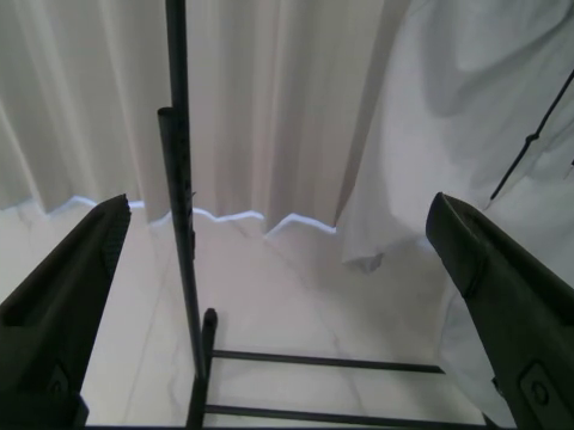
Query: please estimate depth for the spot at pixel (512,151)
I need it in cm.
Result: The z-distance from the camera to the spot at pixel (512,151) is 50.7 cm.
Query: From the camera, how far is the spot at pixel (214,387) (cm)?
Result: Relative to the camera, the spot at pixel (214,387) sits at a depth of 96.0 cm.
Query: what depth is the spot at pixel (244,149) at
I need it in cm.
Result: Looking through the camera, the spot at pixel (244,149) is about 127.9 cm away.
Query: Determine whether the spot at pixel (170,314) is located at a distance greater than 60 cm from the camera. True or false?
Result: True
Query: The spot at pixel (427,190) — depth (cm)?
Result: The camera sees the spot at pixel (427,190) at a depth of 60.5 cm.
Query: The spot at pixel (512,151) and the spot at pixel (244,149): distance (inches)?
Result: The real-world distance between the spot at pixel (512,151) and the spot at pixel (244,149) is approximately 35.0 in.
